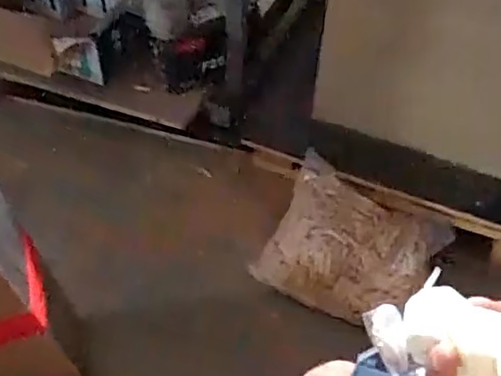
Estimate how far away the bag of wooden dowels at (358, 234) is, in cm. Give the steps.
Endpoints: (286, 211), (420, 286)
Real size ≈ 29.5 cm
Size in the image = sqrt((420 - 286)^2 + (286 - 211)^2) = 154 px
Focal length ≈ 590 px
Depth = focal length * real size / size in the image = 590 * 29.5 / 154 = 113.0 cm
